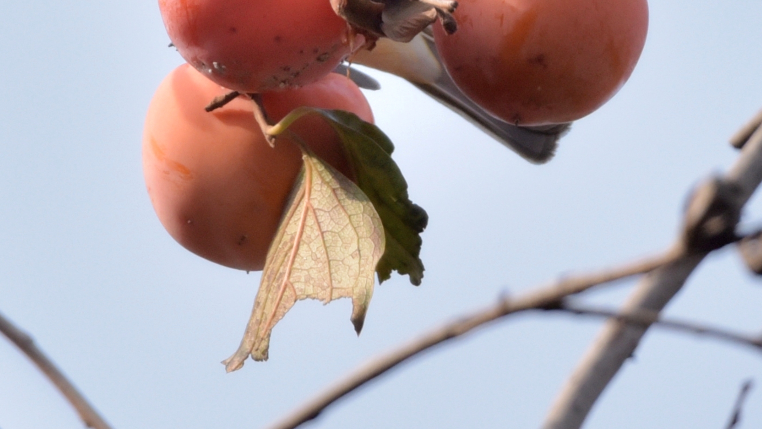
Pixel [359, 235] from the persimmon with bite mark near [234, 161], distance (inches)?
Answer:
2.0 inches
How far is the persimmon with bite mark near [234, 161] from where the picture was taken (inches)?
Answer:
23.5 inches
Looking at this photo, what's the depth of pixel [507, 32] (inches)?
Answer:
22.4 inches
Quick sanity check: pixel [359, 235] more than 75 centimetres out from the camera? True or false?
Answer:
False
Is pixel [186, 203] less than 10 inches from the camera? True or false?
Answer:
False
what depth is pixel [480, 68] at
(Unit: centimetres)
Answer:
57.1 centimetres
